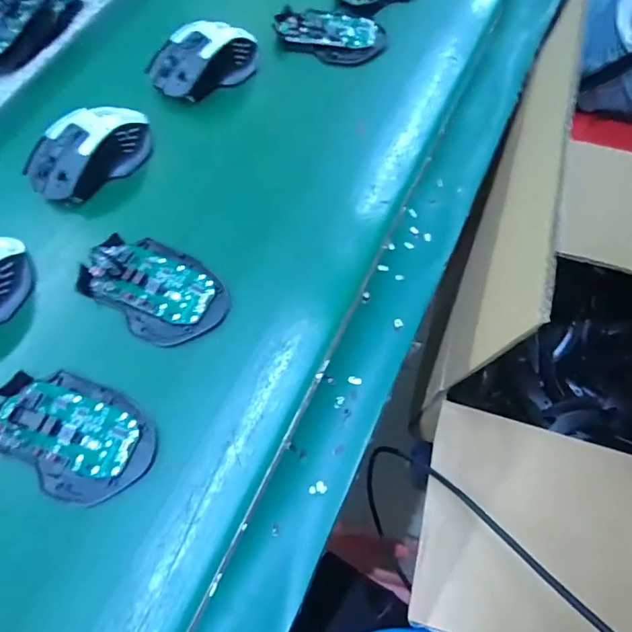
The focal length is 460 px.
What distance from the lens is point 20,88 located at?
0.45 metres

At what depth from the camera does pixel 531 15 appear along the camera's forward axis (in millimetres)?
482

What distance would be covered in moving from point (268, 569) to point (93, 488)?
4.87 inches

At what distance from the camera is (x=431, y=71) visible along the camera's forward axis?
0.46 m

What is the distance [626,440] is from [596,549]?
0.21 metres

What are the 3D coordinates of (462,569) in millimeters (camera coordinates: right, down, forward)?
(110, 190, 345)

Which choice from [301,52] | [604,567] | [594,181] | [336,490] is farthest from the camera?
[594,181]

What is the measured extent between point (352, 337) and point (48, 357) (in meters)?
0.22

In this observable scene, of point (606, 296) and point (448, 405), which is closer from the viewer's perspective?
point (448, 405)

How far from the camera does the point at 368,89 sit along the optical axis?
45.2 centimetres

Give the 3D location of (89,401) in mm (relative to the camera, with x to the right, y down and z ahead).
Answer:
(-157, 60, 318)

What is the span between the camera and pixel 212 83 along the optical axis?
1.460 feet

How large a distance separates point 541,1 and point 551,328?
36.7 cm

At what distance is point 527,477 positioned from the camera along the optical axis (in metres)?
0.39

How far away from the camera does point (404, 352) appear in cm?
33.7

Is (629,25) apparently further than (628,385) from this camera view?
Yes

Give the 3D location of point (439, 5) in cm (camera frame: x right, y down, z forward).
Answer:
(13.6, -34.2, 50.4)

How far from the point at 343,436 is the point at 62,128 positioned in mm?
343

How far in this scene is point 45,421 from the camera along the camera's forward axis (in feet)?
1.01

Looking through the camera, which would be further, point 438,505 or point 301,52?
point 301,52

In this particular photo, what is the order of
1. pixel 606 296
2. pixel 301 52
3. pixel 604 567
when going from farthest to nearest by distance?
pixel 606 296 → pixel 301 52 → pixel 604 567

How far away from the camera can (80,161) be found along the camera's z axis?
38.0 centimetres

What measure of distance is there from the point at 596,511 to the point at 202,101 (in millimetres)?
507
